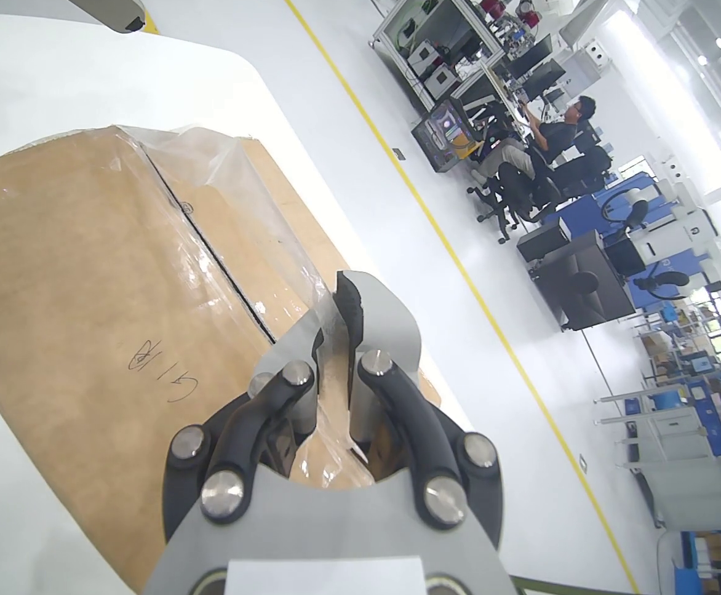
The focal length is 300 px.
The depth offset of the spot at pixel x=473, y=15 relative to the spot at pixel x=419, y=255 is 52 centimeters.
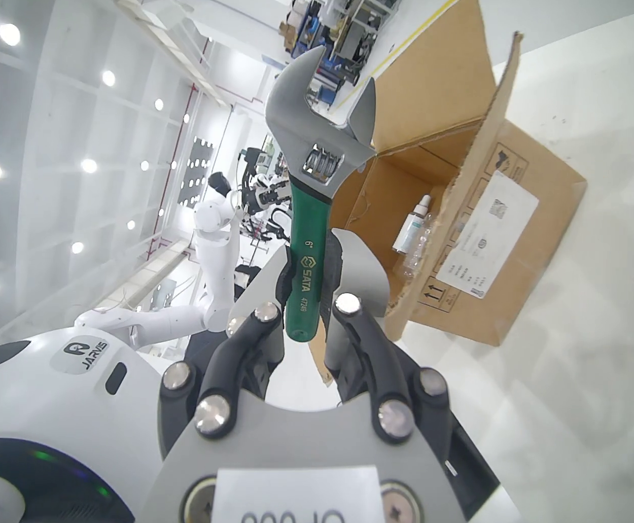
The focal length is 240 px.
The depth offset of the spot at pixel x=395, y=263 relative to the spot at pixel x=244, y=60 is -497 centimeters.
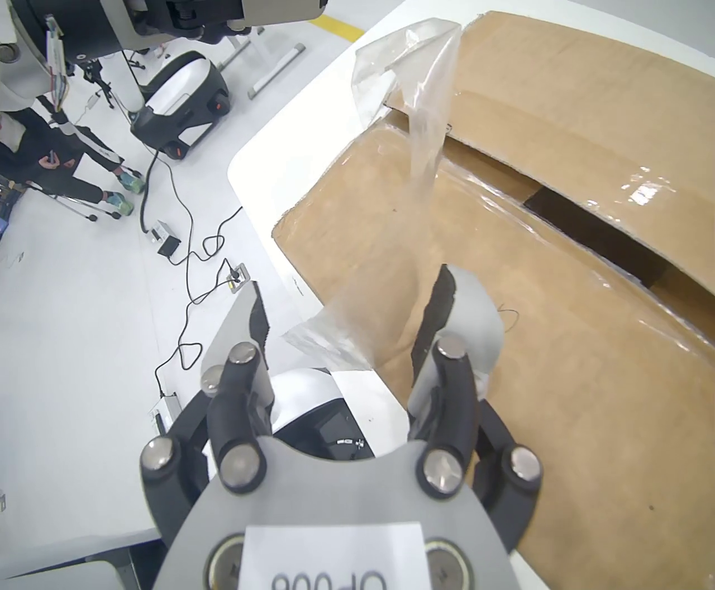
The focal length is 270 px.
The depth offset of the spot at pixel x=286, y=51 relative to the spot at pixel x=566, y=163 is 164 centimeters.
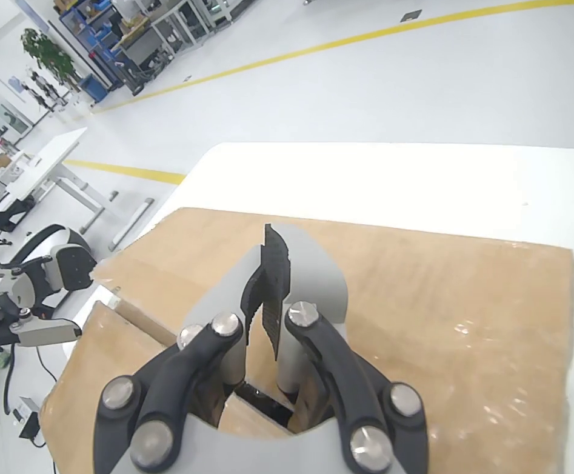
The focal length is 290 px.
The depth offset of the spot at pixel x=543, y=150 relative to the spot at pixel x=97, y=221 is -199 centimeters.
